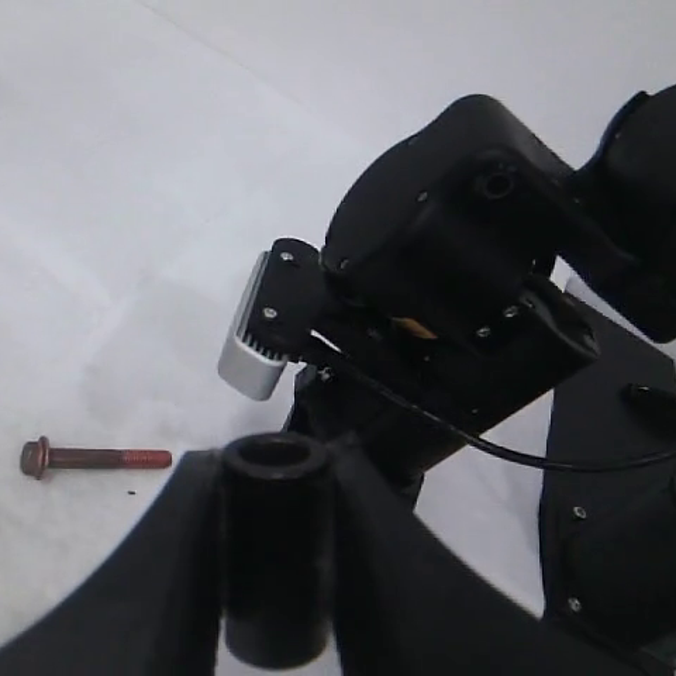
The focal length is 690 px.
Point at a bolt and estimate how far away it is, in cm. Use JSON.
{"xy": [37, 457], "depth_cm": 31.9}
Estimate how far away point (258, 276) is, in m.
0.284
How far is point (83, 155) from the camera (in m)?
0.503
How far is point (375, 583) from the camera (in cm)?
7.7
